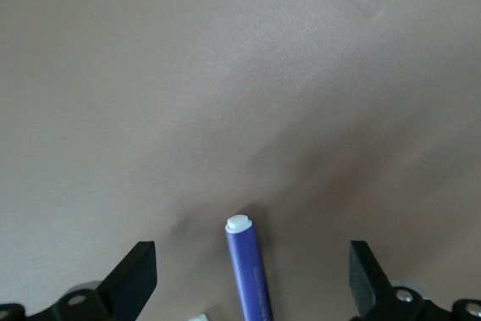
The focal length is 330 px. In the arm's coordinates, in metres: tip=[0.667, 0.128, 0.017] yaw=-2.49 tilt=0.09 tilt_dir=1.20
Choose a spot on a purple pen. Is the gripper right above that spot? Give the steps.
Purple pen: at (248, 272)
Spot straight below the gripper: (254, 243)
Offset right in the image ≈ -0.004 m
Offset up in the image ≈ -0.016 m
Image right, in the arm's axes = (cos(yaw), sin(yaw)) = (cos(-2.49), sin(-2.49)) = (-0.795, -0.606)
Image up, in the arm's axes = (-sin(yaw), cos(yaw)) = (0.606, -0.795)
Move = offset right * image right + offset up * image up = -0.004 * (-0.795, -0.606) + (-0.016) * (0.606, -0.795) = (-0.007, 0.015) m
Target = tip + move = (0.667, 0.128) + (-0.007, 0.015) = (0.660, 0.143) m
Distance to move = sqrt((-0.007)^2 + 0.015^2) = 0.017 m
Lined up (within 0.02 m)? 0.017 < 0.02, so yes
